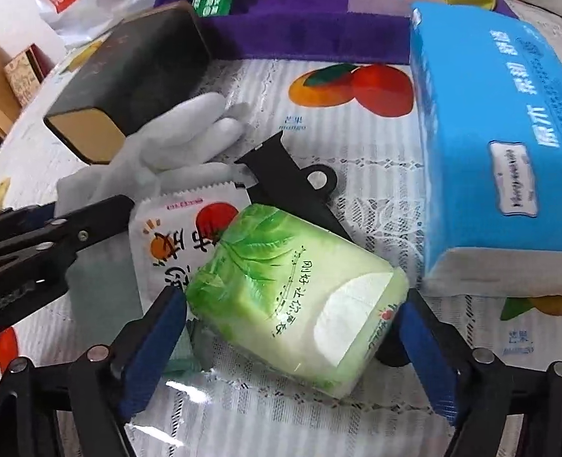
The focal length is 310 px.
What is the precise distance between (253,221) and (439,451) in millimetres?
129

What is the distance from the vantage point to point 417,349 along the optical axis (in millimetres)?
86

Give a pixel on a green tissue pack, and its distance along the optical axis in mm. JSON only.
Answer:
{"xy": [300, 304], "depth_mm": 107}

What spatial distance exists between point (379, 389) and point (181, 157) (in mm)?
149

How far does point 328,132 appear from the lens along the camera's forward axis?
0.567ft

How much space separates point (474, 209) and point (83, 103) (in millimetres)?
198

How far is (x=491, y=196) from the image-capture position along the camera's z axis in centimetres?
7.7

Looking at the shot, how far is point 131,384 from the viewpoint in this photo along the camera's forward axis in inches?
2.64

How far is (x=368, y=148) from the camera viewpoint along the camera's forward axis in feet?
0.53

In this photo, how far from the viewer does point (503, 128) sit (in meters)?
0.08

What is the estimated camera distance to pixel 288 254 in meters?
0.12

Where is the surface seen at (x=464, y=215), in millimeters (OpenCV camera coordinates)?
(54, -3, 79)

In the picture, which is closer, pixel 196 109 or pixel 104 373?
pixel 104 373

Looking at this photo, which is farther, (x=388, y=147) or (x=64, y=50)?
(x=64, y=50)

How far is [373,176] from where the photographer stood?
0.15 m

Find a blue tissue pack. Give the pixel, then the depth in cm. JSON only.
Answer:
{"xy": [515, 139], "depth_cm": 8.0}

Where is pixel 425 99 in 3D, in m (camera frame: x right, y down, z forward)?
(0.067, -0.060, 0.124)

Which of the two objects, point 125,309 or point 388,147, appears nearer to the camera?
point 125,309

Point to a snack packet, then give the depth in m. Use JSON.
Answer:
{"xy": [179, 234], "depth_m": 0.140}

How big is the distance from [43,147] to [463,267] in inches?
14.43
